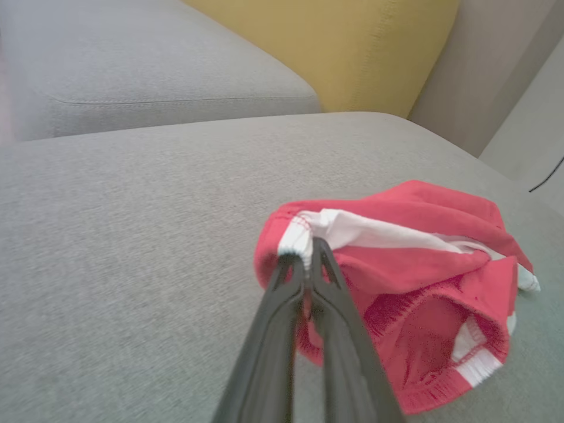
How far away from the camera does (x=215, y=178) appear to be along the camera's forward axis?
0.27 metres

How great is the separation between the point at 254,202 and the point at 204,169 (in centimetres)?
6.5

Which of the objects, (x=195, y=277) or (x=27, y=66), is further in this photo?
(x=27, y=66)

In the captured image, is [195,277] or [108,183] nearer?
[195,277]

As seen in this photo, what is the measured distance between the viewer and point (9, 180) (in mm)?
229

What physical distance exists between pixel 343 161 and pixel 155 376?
0.29 m

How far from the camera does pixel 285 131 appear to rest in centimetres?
39.6

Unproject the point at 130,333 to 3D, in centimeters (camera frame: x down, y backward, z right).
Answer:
(6.5, -15.5, -8.0)

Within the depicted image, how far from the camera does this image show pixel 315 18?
0.72 meters

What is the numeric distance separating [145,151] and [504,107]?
998mm

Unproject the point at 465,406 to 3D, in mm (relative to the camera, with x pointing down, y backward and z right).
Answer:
(128, -169, 120)

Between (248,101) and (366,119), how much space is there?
0.776 ft

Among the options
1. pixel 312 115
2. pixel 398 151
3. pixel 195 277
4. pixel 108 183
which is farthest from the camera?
pixel 312 115

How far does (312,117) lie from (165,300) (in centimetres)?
38.1

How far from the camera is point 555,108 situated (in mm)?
771

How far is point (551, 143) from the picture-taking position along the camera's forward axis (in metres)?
0.79

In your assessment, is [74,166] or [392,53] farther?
[392,53]

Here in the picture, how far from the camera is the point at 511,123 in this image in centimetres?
88.4

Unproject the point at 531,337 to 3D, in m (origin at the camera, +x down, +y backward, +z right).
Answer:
(0.110, -0.224, 0.218)

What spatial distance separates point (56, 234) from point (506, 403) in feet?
1.07

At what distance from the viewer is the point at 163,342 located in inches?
6.08

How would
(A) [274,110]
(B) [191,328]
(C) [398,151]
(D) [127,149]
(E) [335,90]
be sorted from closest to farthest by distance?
1. (B) [191,328]
2. (D) [127,149]
3. (C) [398,151]
4. (A) [274,110]
5. (E) [335,90]

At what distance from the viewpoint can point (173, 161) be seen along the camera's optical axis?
0.28 meters
